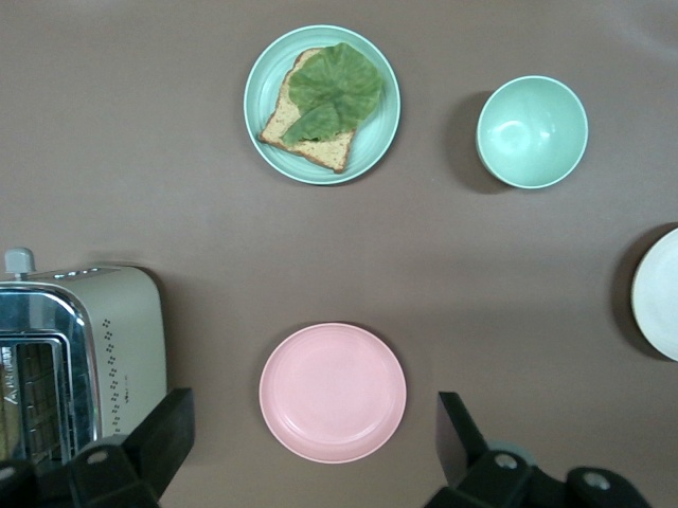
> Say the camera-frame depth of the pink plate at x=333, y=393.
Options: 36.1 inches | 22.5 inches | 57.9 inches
22.5 inches
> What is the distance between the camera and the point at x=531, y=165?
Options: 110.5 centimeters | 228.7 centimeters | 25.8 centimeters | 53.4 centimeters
53.4 centimeters
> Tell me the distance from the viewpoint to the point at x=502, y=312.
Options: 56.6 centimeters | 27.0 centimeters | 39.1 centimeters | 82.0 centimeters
56.6 centimeters
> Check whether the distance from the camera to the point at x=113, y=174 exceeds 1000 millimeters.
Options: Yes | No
No
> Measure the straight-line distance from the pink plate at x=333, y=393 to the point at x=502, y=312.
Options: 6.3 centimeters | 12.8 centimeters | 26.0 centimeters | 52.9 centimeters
26.0 centimeters
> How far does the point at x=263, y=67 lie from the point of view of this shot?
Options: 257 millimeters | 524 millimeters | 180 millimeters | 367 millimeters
524 millimeters
